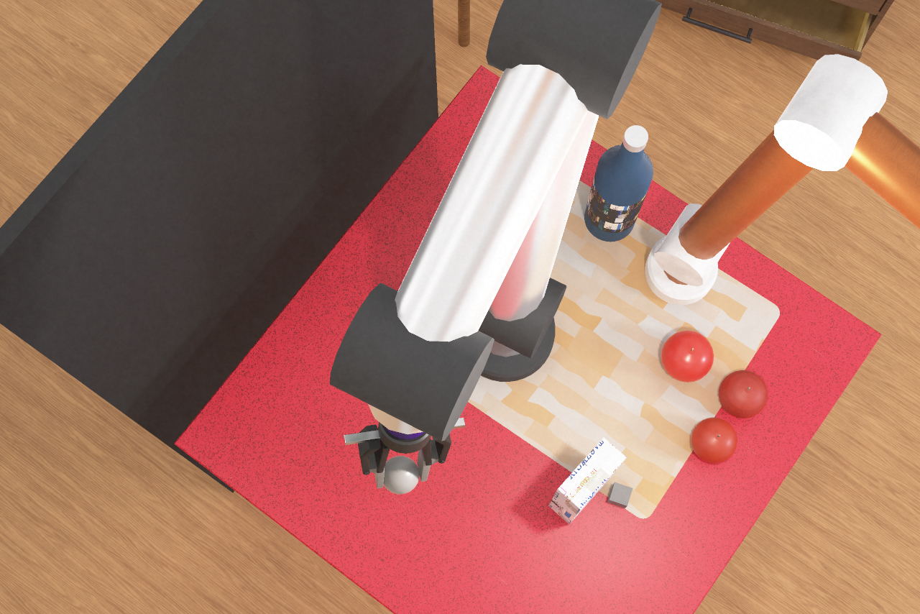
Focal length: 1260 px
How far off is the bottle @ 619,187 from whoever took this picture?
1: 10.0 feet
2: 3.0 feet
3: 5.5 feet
3

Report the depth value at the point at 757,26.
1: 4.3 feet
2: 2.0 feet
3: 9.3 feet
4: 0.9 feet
3

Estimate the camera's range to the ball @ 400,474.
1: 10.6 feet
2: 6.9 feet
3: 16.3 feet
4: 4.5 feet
4

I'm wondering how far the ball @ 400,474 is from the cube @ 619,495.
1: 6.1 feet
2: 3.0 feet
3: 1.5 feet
3

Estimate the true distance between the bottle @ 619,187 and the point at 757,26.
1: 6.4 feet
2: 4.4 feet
2

